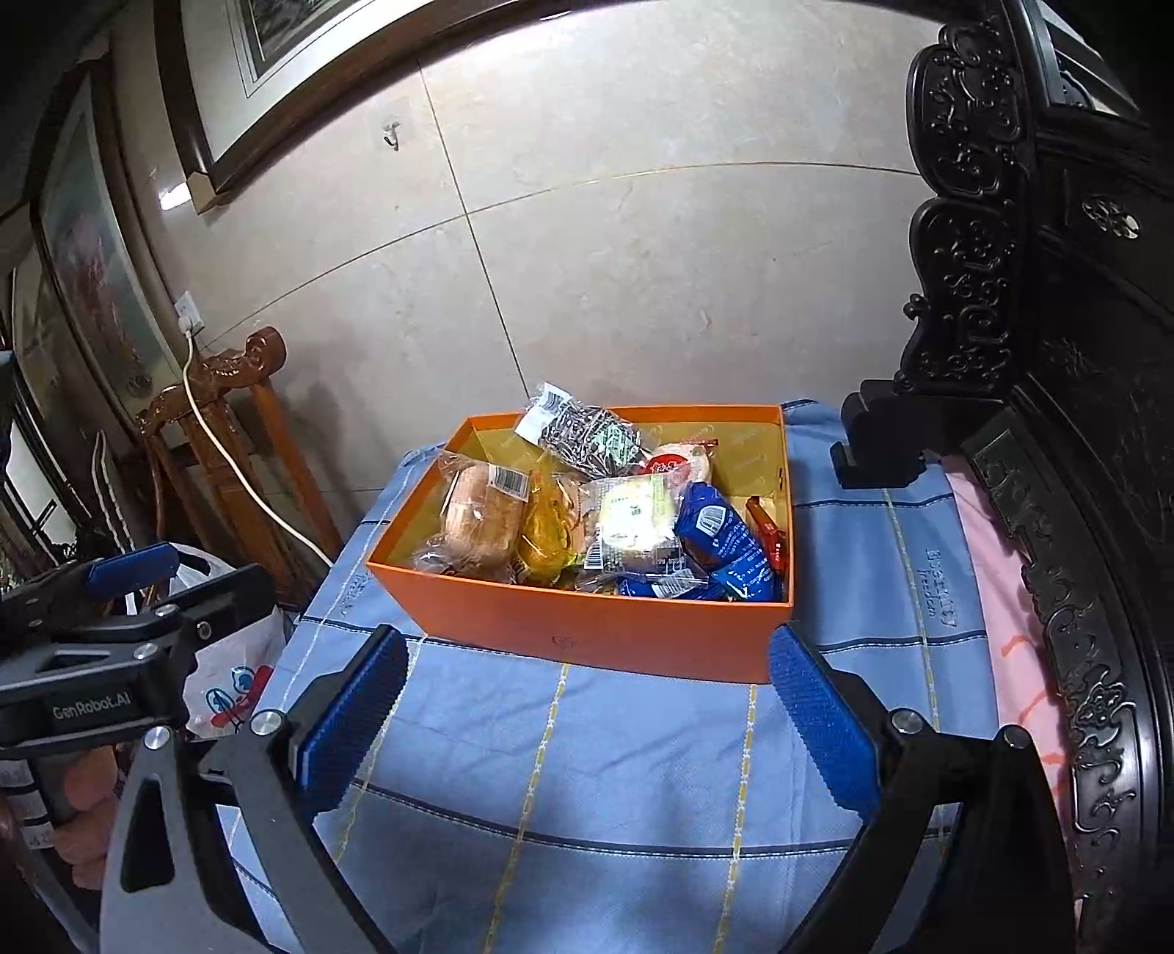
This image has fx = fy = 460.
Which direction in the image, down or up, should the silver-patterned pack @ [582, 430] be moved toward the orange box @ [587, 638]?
down
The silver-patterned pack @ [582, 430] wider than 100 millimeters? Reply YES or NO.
NO
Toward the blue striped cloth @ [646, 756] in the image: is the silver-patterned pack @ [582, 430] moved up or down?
down
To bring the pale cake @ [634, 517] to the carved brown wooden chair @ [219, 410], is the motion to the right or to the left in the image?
left
